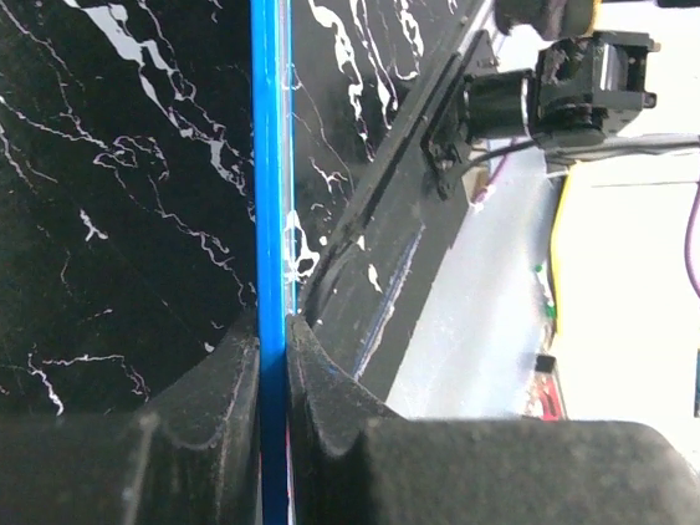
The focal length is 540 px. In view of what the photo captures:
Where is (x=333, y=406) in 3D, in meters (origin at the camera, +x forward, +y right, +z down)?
(0.083, -0.003, 0.022)

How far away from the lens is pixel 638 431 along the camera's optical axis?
0.120 feet

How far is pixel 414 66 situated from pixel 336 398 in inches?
16.58

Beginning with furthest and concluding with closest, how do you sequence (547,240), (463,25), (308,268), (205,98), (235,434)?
(547,240) → (463,25) → (308,268) → (205,98) → (235,434)

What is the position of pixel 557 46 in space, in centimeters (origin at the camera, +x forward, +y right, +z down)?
(48.2, 17.5, -18.4)

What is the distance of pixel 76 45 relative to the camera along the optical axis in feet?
0.66

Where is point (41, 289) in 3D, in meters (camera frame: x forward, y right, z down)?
(0.193, -0.118, 0.010)

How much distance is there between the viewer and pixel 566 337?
97.2 cm

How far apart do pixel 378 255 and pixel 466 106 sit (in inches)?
7.72

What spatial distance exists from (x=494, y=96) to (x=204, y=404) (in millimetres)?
493

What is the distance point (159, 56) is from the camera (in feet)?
0.77

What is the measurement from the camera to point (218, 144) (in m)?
0.27

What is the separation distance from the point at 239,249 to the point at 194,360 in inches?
2.52

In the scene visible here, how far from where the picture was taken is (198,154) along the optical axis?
0.851 feet

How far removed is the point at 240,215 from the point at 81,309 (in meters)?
0.10

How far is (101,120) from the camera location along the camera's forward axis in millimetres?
212

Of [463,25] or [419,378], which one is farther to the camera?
[463,25]

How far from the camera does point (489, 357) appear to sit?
672 mm

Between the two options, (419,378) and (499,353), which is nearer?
(419,378)

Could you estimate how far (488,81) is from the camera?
0.53m

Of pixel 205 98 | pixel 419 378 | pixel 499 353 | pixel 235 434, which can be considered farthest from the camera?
pixel 499 353

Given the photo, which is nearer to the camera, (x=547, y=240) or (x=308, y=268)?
(x=308, y=268)

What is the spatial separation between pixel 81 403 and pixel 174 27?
6.86 inches
